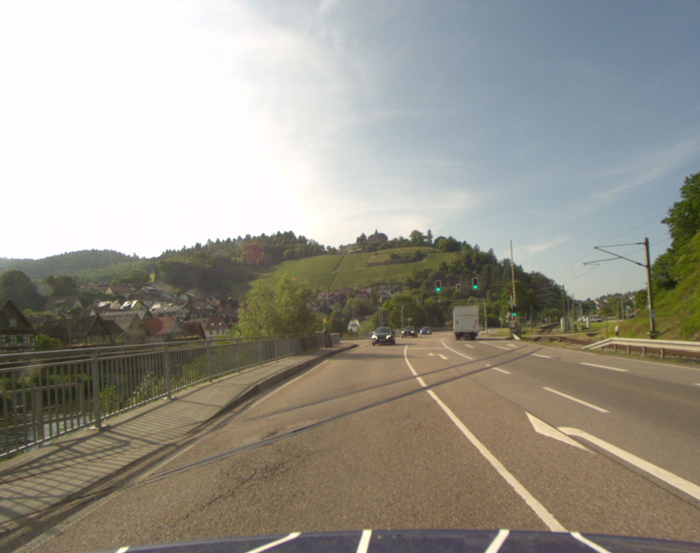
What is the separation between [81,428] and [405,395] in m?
6.63

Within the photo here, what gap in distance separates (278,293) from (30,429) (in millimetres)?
18500

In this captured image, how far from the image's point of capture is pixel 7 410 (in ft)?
16.8

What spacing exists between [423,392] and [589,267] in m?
25.5

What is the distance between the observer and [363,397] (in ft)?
33.1

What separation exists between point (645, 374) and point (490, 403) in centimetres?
781

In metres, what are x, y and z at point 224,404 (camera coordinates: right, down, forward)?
(-2.76, 2.85, 8.81)

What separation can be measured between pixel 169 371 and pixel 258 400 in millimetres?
2097

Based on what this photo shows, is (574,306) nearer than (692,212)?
Yes

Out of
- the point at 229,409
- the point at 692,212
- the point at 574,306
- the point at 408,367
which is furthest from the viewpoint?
the point at 692,212

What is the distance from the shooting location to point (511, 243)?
46.9 meters

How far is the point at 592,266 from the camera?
29.6m

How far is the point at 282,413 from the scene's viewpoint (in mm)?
8092

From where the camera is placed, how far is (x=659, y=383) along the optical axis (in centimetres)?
1055

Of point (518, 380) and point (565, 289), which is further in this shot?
point (565, 289)

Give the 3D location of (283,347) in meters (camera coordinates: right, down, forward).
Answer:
(-3.15, 3.44, 19.40)

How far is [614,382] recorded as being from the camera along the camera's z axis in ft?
35.6

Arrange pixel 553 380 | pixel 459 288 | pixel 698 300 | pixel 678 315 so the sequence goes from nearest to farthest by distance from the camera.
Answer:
1. pixel 553 380
2. pixel 698 300
3. pixel 678 315
4. pixel 459 288

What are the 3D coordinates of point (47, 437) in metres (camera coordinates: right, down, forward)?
(-4.20, 2.26, 5.61)

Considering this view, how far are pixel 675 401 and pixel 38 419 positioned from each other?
1129 centimetres

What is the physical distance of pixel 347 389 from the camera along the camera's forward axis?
10.4m

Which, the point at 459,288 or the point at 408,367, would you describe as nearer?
the point at 408,367

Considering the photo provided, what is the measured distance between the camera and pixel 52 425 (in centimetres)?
574
